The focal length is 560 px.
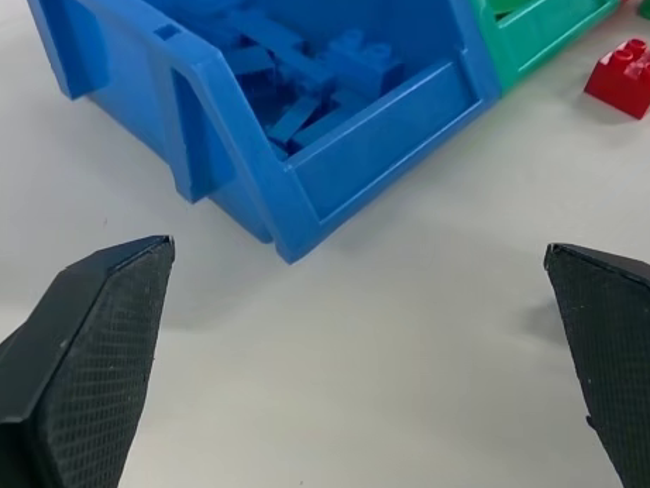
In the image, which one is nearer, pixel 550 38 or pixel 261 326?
pixel 261 326

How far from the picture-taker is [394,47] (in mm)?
237

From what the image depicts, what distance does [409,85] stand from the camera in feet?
0.66

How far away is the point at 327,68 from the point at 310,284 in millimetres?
101

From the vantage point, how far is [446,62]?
0.21 meters

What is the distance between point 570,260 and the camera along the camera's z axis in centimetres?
9.6

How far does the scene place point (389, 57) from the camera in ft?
0.76

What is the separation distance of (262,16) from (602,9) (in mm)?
174

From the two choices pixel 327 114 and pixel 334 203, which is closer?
pixel 334 203

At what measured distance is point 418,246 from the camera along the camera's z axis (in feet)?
0.75

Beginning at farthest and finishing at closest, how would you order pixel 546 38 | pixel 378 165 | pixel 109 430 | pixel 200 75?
1. pixel 546 38
2. pixel 378 165
3. pixel 200 75
4. pixel 109 430

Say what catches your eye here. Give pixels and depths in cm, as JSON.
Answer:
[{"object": "blue bin", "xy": [223, 95], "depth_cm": 16.2}]

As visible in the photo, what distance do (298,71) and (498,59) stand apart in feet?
0.28

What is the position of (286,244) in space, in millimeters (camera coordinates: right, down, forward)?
(-12, 0, 180)

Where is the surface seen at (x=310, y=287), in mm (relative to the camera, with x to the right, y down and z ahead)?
(-6, 17, 216)

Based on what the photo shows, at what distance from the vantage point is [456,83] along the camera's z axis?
21.3cm

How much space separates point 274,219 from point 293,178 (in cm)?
1.4

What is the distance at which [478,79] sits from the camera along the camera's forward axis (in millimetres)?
216
